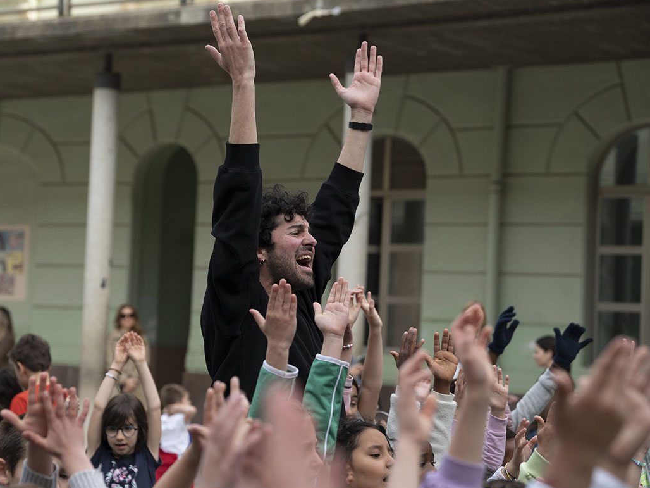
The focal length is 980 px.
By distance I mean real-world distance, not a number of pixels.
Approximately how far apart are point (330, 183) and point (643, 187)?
743 centimetres

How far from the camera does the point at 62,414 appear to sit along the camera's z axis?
7.40 ft

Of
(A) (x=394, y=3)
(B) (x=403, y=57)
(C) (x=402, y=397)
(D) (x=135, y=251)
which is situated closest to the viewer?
(C) (x=402, y=397)

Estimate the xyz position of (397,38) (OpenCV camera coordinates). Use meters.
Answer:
(0.73, -2.09, 9.96)

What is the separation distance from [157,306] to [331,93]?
13.4 feet

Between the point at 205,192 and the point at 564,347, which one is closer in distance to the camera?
the point at 564,347

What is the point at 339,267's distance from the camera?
388 inches

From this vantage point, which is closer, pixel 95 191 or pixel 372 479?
pixel 372 479

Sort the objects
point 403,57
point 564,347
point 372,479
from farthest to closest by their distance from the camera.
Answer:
1. point 403,57
2. point 564,347
3. point 372,479

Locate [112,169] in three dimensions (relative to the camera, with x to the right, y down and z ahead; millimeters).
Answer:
(-2403, -845, 11051)

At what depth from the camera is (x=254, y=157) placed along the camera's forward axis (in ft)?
10.7

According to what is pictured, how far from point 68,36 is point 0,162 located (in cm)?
404

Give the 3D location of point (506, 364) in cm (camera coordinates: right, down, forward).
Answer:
(198, 131, 1072)

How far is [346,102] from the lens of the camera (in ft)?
13.0

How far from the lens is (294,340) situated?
3383 mm

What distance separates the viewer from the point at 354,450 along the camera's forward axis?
3.35 metres

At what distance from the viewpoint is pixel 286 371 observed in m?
2.69

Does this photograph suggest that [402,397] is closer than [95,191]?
Yes

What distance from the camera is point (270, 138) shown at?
12.2m

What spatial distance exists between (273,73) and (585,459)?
10452mm

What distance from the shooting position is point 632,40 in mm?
9706

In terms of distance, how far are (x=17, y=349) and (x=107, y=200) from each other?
4.81m

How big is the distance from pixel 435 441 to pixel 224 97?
950 cm
